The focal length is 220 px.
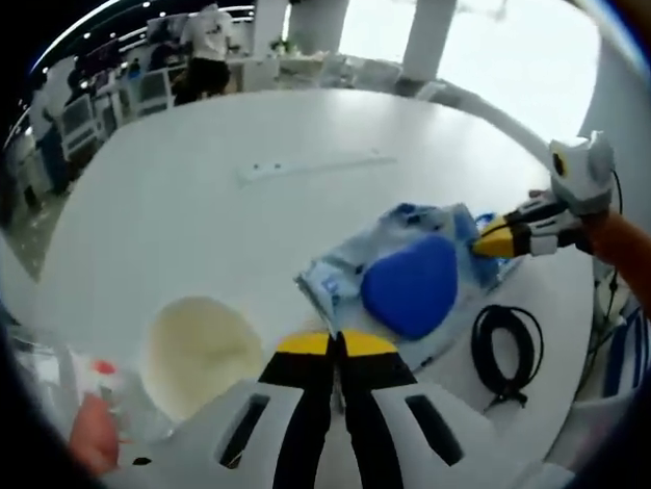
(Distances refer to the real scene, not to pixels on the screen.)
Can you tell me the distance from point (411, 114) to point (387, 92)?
173.8cm

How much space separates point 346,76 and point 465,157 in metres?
2.280

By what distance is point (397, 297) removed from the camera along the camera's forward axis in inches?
5.91

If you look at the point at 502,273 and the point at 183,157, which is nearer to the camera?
the point at 502,273

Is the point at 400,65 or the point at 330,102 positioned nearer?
the point at 330,102

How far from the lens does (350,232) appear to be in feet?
0.828

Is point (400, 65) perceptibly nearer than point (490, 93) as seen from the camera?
No

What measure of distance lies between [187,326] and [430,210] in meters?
0.213

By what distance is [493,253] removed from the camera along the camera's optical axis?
0.590 ft

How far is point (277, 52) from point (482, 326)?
10.859 feet

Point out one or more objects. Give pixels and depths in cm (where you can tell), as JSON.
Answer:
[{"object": "water bottle", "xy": [71, 383]}, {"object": "paper cup", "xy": [196, 341], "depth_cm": 8.8}, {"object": "clear plastic packet", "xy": [138, 402]}, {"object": "white table", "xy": [201, 211], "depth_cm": 24.5}, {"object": "coiled black cable", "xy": [504, 352]}]

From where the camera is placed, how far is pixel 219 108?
510 millimetres

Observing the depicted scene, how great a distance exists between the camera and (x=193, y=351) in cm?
8.5

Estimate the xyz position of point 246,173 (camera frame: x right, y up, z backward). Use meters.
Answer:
(-0.118, 0.106, -0.304)

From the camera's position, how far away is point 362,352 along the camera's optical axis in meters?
0.088

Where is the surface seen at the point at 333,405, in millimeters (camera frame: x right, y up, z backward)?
(4, -121, -134)

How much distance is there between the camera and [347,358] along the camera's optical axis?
0.275 ft

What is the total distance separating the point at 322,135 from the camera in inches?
16.40
